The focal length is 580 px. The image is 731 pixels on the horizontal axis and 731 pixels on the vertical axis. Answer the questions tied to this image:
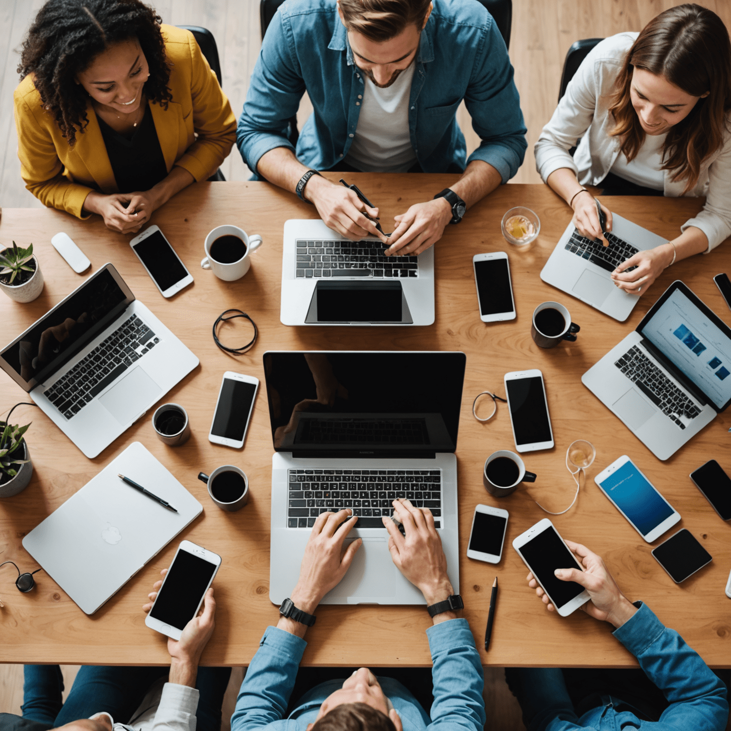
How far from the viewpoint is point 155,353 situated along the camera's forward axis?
5.05 ft

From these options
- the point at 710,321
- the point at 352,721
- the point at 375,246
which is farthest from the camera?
the point at 375,246

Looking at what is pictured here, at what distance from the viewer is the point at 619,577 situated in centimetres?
139

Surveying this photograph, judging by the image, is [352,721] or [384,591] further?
[384,591]

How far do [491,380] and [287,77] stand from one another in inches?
41.5

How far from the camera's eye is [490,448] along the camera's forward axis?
4.87ft

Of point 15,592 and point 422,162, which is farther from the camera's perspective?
point 422,162

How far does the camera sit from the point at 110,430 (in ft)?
4.83

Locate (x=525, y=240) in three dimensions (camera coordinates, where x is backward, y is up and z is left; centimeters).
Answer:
(-165, 35, -45)

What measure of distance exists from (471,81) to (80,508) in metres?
1.56

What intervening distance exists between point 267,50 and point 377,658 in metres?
1.61

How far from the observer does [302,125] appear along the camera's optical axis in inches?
110

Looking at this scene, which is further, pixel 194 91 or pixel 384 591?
pixel 194 91

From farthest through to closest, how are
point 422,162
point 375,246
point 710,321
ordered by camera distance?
point 422,162 > point 375,246 > point 710,321

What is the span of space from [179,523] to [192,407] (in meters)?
0.29

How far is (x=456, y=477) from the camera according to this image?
1.46 m

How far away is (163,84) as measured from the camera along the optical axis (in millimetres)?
1596

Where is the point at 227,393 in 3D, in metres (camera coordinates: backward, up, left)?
(-1.51, -0.07, 0.36)

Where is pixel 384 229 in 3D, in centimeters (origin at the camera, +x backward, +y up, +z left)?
(-166, 39, -5)

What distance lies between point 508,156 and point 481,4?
429 millimetres

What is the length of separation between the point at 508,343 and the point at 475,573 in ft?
1.95

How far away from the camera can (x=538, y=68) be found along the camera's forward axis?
9.66ft

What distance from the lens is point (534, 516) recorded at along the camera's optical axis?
4.71 ft
